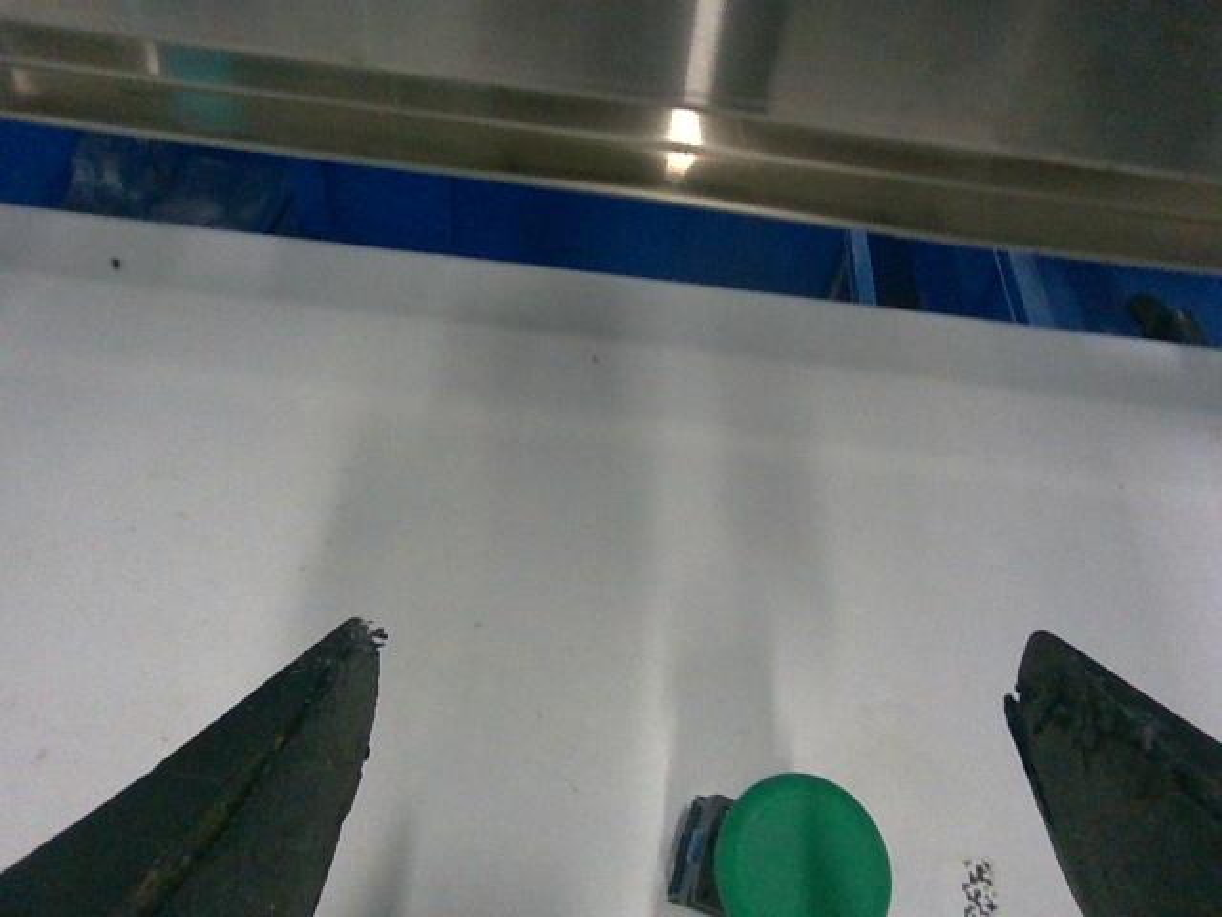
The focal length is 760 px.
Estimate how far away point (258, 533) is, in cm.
27.2
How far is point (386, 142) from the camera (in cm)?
25.6
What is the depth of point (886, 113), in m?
0.237
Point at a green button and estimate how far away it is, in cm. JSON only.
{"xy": [799, 851], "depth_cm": 16.4}
